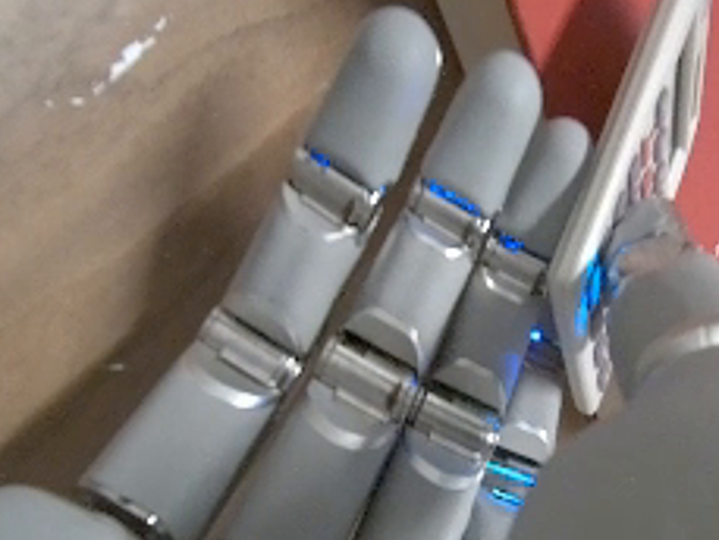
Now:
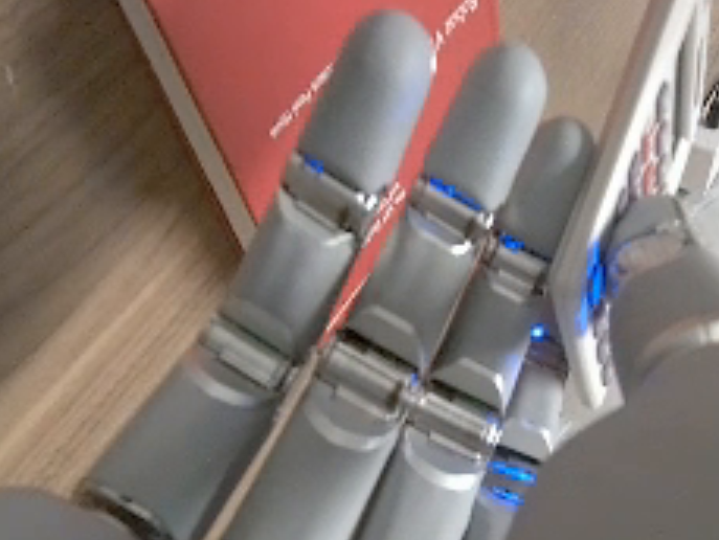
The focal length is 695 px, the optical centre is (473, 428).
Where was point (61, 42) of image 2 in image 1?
hidden
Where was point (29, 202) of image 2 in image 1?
hidden
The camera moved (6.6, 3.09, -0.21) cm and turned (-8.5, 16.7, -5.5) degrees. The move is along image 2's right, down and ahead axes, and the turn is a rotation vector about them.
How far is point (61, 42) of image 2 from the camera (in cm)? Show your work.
In image 1: hidden, so can't triangulate
Estimated depth: about 19.5 cm
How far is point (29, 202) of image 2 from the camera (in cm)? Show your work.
In image 1: hidden, so can't triangulate
Estimated depth: about 20.5 cm
